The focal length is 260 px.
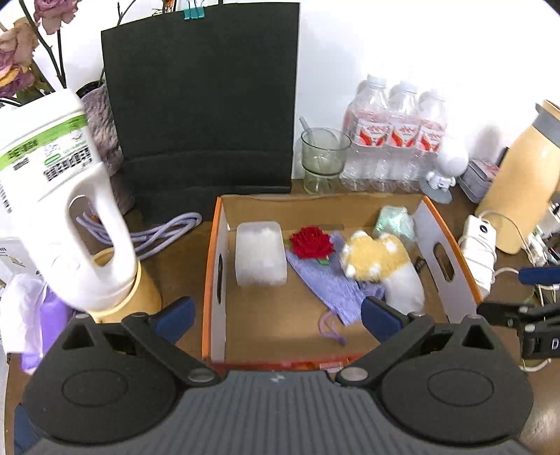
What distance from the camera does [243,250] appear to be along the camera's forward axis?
0.333 m

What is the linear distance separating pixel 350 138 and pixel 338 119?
44 millimetres

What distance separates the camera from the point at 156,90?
0.267 metres

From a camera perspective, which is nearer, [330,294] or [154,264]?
[330,294]

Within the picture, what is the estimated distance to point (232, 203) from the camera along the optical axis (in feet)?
1.191

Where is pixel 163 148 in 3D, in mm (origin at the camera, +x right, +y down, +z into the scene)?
(-161, -119, 328)

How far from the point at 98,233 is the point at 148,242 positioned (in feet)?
0.400

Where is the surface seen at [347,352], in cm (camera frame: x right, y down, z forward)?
(8.2, 14.0, 28.0)

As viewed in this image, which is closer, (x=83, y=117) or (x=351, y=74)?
(x=83, y=117)

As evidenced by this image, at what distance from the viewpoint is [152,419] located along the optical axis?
39 millimetres

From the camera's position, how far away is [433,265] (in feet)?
1.153

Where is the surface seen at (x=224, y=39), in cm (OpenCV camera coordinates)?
(-6.1, -22.1, 23.1)

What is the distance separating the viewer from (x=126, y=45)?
0.215m

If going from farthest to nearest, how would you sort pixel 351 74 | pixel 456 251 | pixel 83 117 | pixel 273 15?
pixel 351 74 > pixel 456 251 > pixel 273 15 > pixel 83 117

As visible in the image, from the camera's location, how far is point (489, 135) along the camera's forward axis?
16.88 inches

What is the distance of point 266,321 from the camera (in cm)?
30.6

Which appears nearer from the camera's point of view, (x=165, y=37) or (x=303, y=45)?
(x=165, y=37)

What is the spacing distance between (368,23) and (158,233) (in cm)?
46.1

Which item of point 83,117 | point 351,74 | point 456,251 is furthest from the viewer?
point 351,74

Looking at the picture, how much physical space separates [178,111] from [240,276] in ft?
0.746

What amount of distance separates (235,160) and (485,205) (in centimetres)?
48.8

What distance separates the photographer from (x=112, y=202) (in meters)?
0.239

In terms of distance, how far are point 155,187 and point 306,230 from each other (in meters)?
0.240
